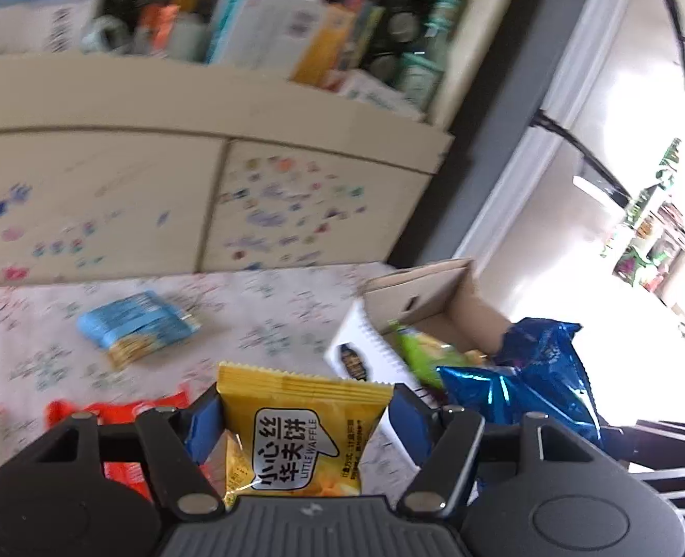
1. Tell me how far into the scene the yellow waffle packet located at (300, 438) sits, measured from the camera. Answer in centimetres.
12.1 centimetres
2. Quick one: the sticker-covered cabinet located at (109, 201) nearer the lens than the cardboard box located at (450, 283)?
Yes
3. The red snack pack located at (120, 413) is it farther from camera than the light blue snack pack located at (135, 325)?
No
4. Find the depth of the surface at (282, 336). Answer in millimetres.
352 millimetres
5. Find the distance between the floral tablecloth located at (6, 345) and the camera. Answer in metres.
0.215 metres
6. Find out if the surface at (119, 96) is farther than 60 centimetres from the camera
No
